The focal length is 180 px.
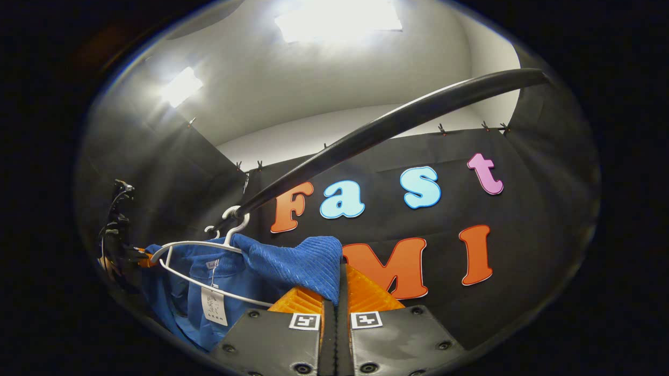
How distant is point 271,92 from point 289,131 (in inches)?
22.59

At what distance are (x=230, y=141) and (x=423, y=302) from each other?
2.889 meters

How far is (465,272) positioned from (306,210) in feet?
2.837

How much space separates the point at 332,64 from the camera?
4.071ft

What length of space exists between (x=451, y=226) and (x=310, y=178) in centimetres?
69.0

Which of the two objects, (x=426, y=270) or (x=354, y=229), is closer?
(x=426, y=270)

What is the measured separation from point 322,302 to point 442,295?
70.2 centimetres

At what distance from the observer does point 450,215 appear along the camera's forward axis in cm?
60.9

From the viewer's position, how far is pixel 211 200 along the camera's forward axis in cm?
96.0

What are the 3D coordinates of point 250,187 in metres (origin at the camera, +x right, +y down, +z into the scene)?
(-0.672, -0.009, 1.256)

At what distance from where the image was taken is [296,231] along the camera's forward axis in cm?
88.5

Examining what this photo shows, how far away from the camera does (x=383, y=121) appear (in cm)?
10.9

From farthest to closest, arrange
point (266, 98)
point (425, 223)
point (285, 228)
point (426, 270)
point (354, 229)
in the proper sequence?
point (266, 98) > point (285, 228) > point (354, 229) > point (425, 223) > point (426, 270)

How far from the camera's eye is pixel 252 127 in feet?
6.583

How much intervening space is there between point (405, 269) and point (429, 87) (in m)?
2.056

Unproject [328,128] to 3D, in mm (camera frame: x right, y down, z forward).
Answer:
(-63, -672, 1624)

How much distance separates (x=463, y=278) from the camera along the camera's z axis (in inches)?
17.50

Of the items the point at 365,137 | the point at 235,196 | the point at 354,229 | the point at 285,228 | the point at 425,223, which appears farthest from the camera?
the point at 235,196

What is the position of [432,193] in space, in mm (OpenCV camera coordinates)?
(447, 28, 697)

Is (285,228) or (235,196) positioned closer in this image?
(285,228)

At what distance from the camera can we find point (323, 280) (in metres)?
0.101

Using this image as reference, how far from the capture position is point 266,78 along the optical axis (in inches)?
52.06
